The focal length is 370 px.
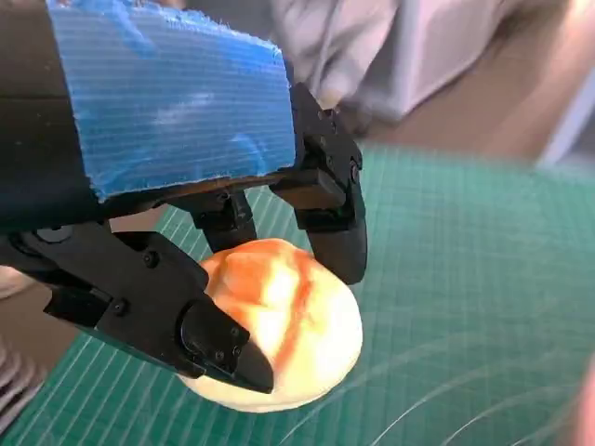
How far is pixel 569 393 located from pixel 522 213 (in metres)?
0.143

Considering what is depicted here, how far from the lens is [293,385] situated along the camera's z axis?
9.4cm

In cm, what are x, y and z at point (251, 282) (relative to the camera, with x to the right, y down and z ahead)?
(-1.2, 1.5, 9.6)

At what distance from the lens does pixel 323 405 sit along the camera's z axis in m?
0.207

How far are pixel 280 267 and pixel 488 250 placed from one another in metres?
0.227

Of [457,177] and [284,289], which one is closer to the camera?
[284,289]

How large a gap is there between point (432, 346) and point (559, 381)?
2.76 inches

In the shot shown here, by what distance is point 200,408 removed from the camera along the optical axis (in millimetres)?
211

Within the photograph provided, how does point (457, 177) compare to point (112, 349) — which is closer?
point (112, 349)

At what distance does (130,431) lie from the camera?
20.5 cm

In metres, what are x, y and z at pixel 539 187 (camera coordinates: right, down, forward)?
(0.212, -0.033, 0.314)

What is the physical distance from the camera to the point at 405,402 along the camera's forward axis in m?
0.206

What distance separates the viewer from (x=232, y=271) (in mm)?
100

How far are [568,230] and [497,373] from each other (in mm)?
142

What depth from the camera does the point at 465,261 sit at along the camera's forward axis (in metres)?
0.266

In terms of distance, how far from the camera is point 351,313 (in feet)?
0.345

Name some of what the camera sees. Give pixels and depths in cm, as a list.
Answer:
- bun (280, 321): 9.5 cm
- mat (483, 280): 25.4 cm
